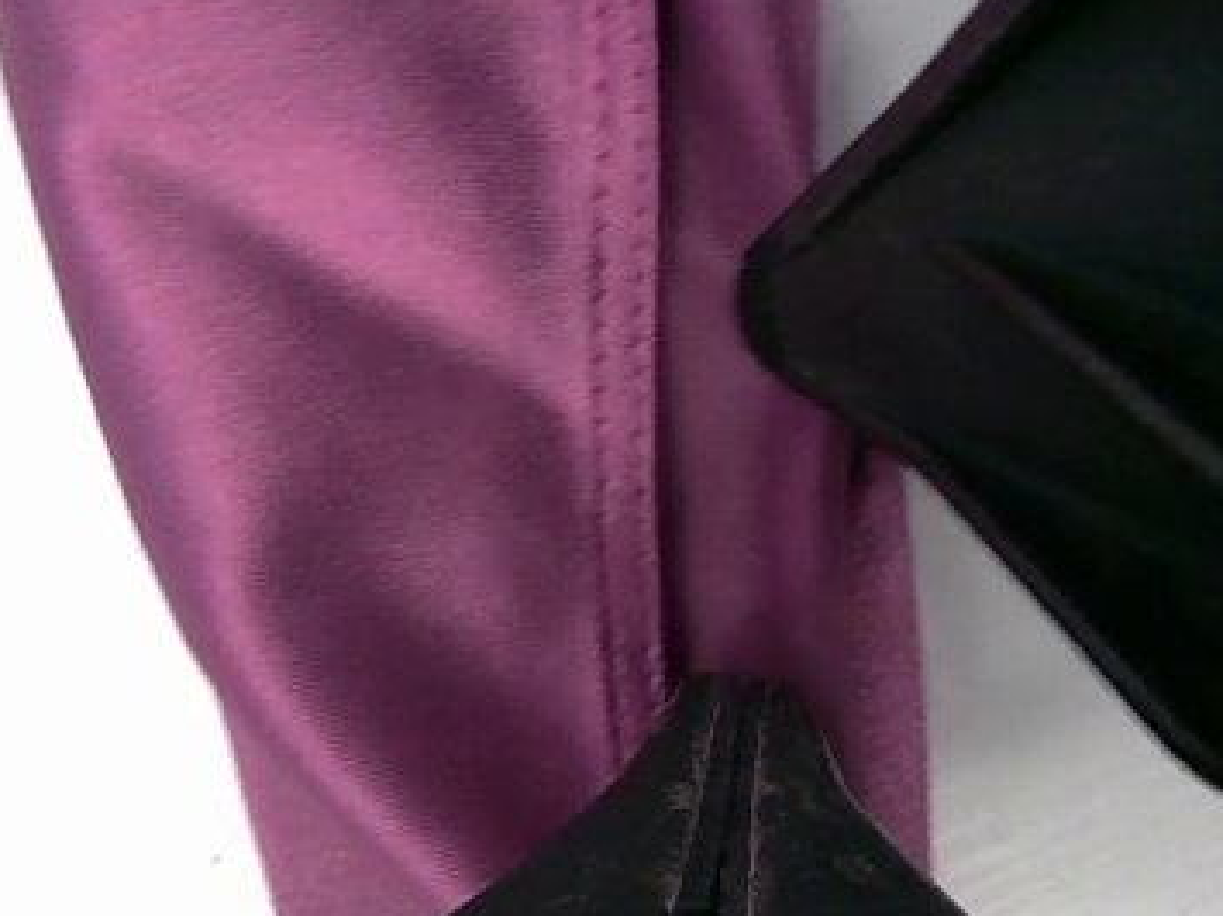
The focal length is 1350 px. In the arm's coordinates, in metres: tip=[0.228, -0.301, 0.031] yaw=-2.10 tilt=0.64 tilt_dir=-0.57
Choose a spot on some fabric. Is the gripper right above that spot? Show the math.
Fabric: at (401, 18)
Where the gripper would land: (746, 671)
Error right in the picture ~ -0.032 m
Error up in the picture ~ 0.071 m
Picture right, in the arm's axes = (cos(yaw), sin(yaw)) = (cos(-2.10), sin(-2.10)) = (-0.505, -0.863)
Picture up, in the arm's axes = (-sin(yaw), cos(yaw)) = (0.863, -0.505)
Move = error right * picture right + error up * picture up = -0.032 * (-0.505, -0.863) + 0.071 * (0.863, -0.505) = (0.077, -0.008) m
Goal = tip + move = (0.228, -0.301) + (0.077, -0.008) = (0.305, -0.309) m
Length of the move = sqrt(0.077**2 + (-0.008)**2) = 0.077 m
Lined up (within 0.02 m)? 0.077 >= 0.02, so no
